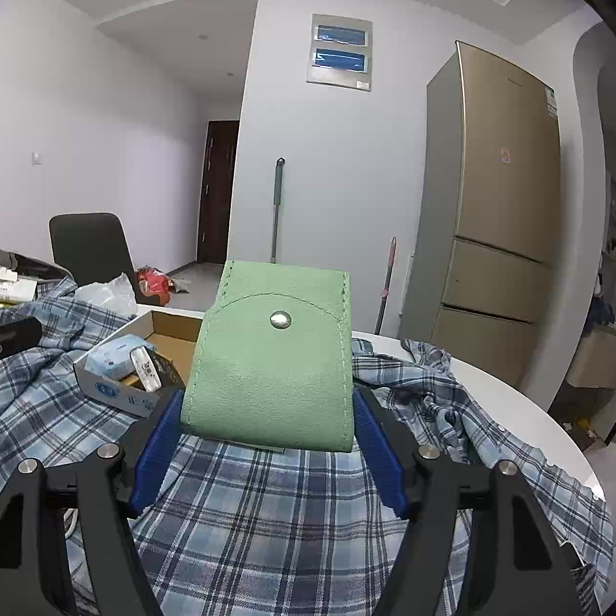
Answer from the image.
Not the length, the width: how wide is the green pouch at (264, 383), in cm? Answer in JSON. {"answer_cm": 7.1}
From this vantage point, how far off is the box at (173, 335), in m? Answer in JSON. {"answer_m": 0.447}
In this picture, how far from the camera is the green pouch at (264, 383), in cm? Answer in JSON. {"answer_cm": 12.2}
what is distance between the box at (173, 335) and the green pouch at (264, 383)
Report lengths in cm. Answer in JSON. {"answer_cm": 35.5}
